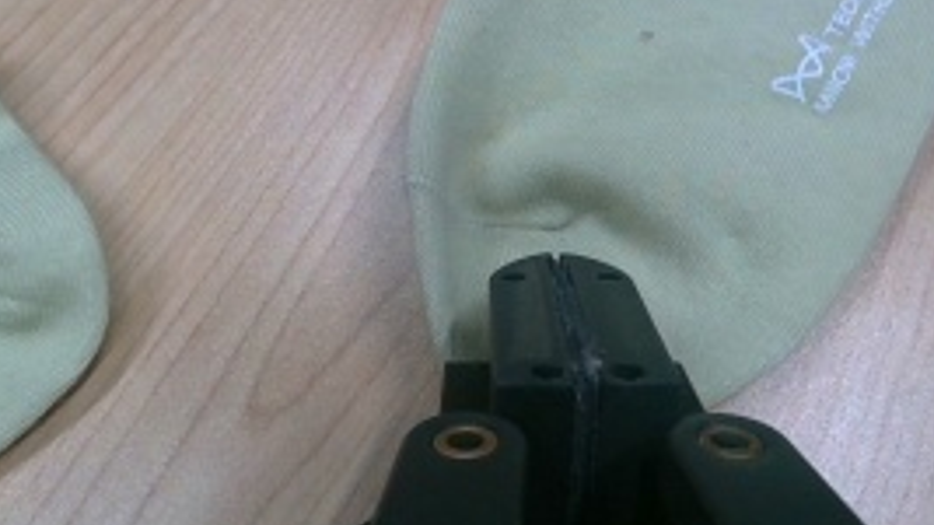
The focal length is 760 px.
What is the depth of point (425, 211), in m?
0.10
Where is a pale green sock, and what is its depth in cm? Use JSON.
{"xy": [701, 36], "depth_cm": 11.9}
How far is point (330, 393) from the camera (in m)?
0.11
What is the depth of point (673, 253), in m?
0.10
